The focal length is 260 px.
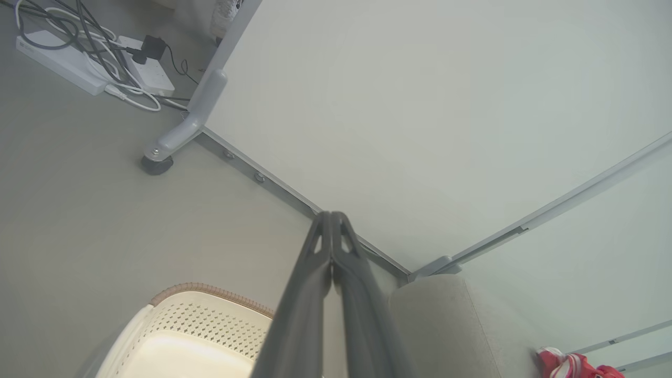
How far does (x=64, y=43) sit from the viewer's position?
23.37 inches

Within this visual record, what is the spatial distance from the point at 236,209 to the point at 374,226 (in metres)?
0.443

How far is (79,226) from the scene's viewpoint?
0.425m

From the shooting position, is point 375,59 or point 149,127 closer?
point 375,59

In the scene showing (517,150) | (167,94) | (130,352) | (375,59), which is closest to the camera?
(130,352)

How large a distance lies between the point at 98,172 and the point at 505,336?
89.4cm

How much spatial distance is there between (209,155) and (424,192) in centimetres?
63.7

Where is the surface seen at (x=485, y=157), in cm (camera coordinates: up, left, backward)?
(6.2, -39.9, -66.8)

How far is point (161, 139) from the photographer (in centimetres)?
57.3

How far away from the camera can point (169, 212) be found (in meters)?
0.555

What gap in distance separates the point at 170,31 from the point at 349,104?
90.2 cm

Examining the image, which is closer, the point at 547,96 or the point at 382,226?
the point at 547,96

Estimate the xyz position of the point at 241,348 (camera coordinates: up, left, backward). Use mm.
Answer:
(-296, 163, -444)

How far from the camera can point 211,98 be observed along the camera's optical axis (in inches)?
24.68

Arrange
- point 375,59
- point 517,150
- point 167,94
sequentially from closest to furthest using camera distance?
point 375,59, point 517,150, point 167,94

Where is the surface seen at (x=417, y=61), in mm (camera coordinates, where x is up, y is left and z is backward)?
(254, -176, -538)

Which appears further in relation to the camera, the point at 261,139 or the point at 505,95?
the point at 261,139

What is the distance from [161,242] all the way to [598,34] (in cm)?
95.6

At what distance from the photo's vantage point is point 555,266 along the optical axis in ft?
2.977

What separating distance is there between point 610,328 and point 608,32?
142.3 cm

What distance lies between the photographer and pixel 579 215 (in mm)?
755

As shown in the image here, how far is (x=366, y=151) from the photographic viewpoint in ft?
2.255

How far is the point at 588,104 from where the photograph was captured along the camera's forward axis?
552 mm
